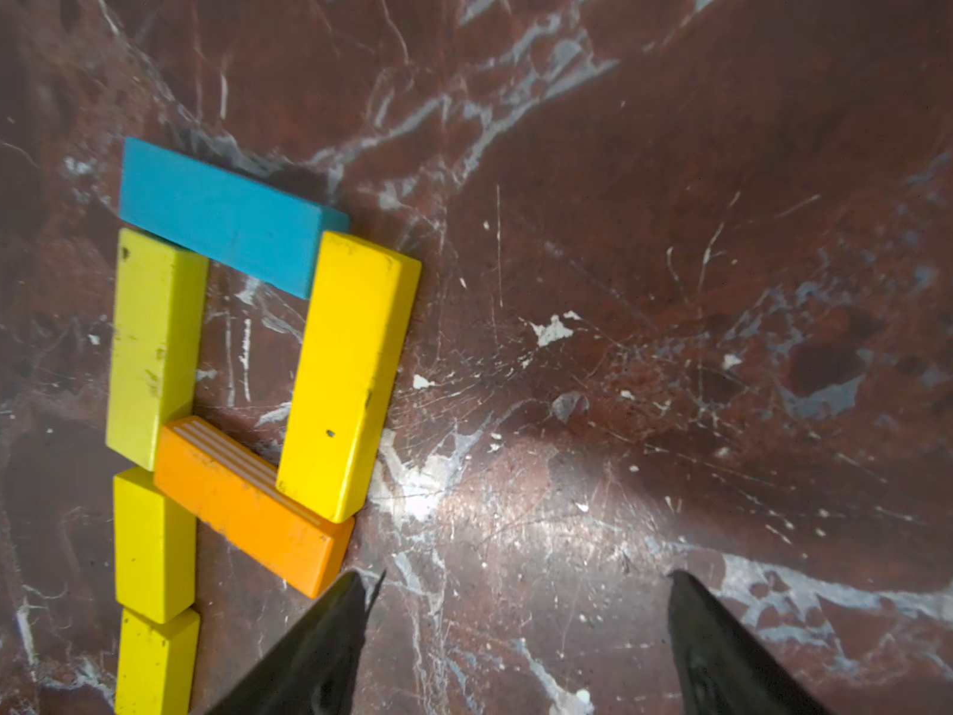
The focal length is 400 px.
1. what length is the side yellow block at (x=155, y=527)
Answer in millimetres. No need to be exact.
Approximately 62 millimetres
2. Need the closer of the orange block at (x=211, y=475) and the blue block at (x=258, y=229) to the camera.
The blue block
3. Planning a pinch grasp: is the side yellow block at (x=155, y=527) narrower than the 25 millimetres finger gap? (yes/no)
No
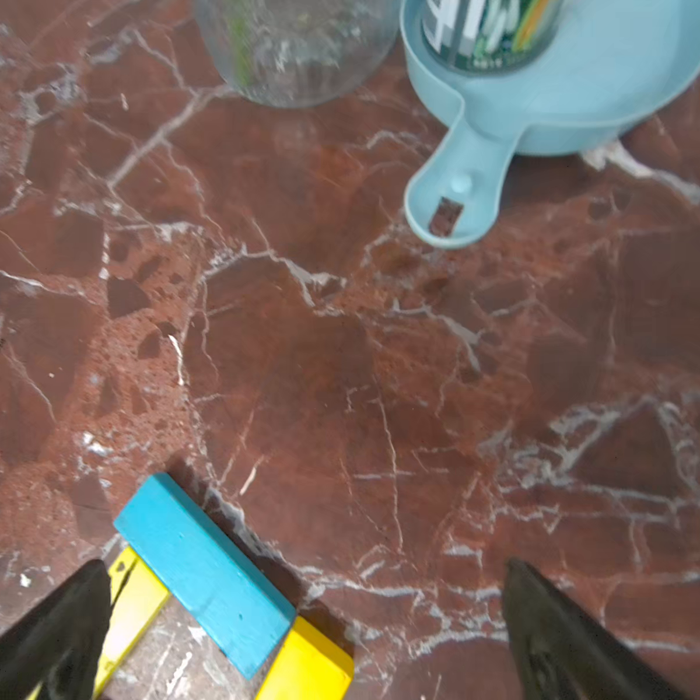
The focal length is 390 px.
4. what length is the blue block at (x=197, y=562)
Answer in millimetres. No need to be exact.
Approximately 89 millimetres
